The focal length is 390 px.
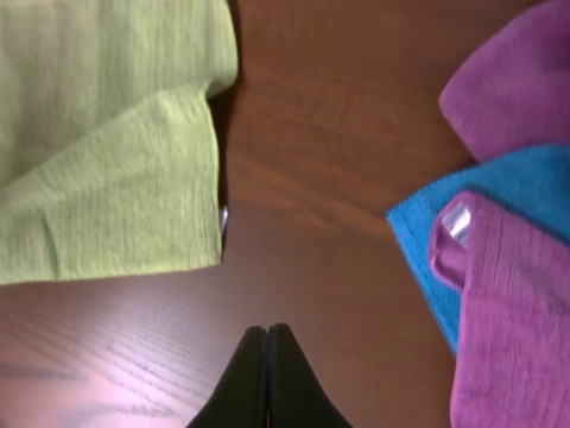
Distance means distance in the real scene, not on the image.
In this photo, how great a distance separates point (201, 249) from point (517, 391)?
24.5cm

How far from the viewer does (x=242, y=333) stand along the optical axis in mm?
304

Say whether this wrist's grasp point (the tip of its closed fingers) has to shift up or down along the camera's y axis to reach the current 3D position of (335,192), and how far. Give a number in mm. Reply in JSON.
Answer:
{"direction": "up", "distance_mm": 52}

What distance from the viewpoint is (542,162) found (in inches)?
10.77

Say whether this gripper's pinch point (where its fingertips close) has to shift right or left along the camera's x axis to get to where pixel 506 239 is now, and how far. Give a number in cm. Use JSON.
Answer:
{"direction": "right", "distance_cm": 15.1}

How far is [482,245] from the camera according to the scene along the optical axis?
26.5 cm

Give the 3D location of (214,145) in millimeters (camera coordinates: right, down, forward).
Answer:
(-59, -57, 317)

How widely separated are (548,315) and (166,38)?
355 mm

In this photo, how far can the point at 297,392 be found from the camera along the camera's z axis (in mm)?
62

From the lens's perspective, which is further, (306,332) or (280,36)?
(280,36)

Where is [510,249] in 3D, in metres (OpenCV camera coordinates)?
(0.147, 0.023, 0.260)

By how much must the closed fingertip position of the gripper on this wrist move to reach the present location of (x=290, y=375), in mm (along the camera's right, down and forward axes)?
(7, -6, -27)

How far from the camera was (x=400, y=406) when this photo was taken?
29.0 cm

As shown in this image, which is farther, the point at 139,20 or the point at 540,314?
the point at 139,20

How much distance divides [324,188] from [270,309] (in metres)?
0.105

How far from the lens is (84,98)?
33.4 centimetres

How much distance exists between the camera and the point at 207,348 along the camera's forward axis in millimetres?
305

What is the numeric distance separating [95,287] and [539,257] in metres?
0.334

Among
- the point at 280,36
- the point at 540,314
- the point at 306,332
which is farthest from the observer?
the point at 280,36

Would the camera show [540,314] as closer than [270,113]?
Yes

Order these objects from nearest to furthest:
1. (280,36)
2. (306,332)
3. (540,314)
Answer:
(540,314) → (306,332) → (280,36)

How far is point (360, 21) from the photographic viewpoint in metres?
0.322

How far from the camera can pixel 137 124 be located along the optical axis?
0.325 metres

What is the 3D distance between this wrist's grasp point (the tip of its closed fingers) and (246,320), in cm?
21.7

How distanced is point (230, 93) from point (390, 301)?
212mm

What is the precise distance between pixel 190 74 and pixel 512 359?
0.327m

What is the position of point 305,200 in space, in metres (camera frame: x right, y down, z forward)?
(0.016, -0.011, 0.311)
